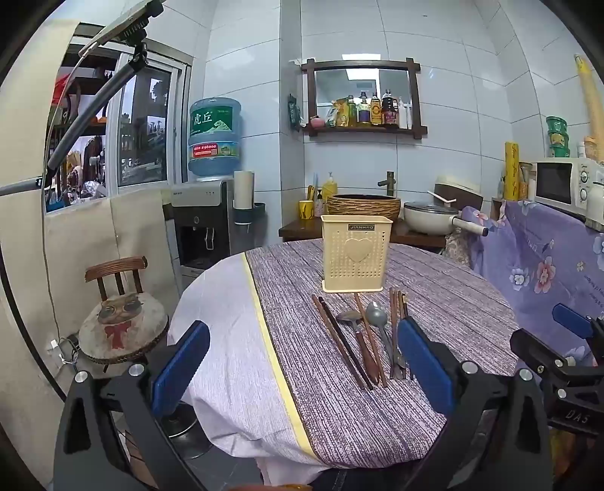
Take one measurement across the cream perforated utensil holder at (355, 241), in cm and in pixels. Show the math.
Real span ≈ 13.4 cm
Opposite edges: (323, 253), (387, 253)
Apparent span = 387 − 323 = 64 px
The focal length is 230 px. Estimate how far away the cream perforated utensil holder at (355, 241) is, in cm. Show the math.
Depth = focal length × real span ÷ apparent span = 230 × 13.4 ÷ 64 = 48.2 cm
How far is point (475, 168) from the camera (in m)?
1.109
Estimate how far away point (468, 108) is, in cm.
98.4
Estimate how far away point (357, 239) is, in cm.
44.9
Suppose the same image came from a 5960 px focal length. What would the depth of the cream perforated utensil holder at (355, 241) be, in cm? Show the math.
Depth = focal length × real span ÷ apparent span = 5960 × 13.4 ÷ 64 = 1247.9 cm
